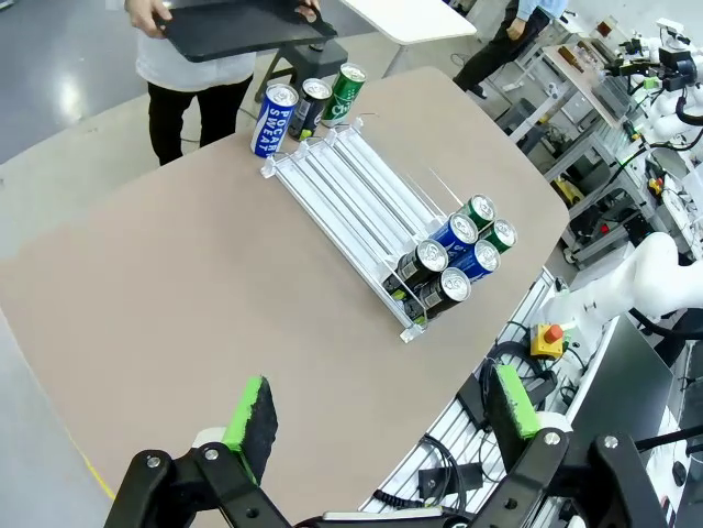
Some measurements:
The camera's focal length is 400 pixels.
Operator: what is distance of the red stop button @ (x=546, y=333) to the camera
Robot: I'd estimate 89 cm.
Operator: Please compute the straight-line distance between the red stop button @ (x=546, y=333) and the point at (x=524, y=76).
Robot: Somewhere around 328 cm.
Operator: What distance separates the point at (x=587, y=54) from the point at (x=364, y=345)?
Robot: Around 268 cm, point to point.
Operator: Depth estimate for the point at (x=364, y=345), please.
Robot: Approximately 61 cm.
